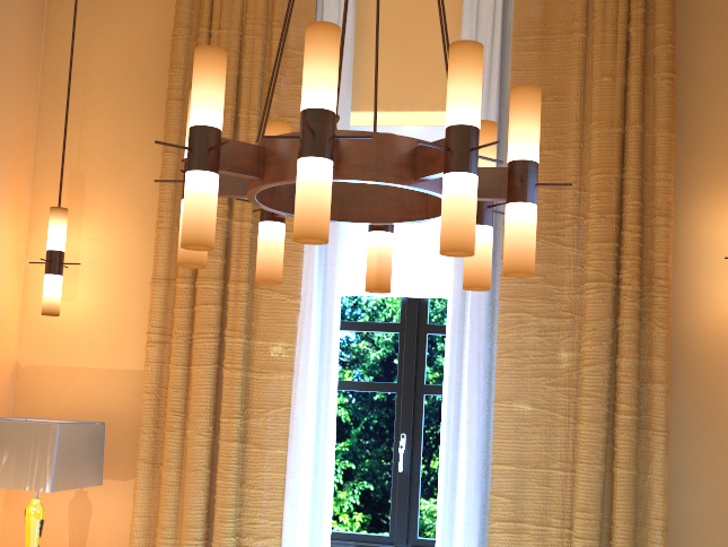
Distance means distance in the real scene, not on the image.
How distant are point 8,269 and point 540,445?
2745mm

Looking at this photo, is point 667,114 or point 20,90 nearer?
point 667,114

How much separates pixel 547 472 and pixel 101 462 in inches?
81.4

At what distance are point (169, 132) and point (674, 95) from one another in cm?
235

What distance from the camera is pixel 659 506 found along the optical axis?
4.22 metres

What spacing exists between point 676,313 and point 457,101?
2.42m

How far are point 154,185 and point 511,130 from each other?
8.85ft

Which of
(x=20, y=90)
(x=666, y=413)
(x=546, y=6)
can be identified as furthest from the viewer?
(x=20, y=90)

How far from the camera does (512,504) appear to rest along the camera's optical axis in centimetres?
439

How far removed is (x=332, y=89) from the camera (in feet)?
7.98

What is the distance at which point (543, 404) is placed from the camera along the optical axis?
14.5ft

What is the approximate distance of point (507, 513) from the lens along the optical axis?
14.4 ft

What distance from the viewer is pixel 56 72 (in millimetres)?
5266

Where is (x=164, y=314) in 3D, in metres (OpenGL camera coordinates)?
(-0.96, -0.20, -4.79)

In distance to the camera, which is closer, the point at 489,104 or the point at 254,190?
the point at 254,190

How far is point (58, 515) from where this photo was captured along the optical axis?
4.92m

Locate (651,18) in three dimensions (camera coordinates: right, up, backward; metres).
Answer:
(1.29, 1.14, -4.58)

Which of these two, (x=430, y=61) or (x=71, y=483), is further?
(x=430, y=61)

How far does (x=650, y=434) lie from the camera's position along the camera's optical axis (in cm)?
430

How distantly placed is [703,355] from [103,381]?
9.42ft

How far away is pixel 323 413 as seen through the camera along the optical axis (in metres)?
4.66

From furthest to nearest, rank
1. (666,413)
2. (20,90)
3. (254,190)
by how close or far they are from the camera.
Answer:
(20,90) → (666,413) → (254,190)

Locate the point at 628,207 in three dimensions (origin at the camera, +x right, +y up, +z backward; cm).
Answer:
(116, 29, -442)
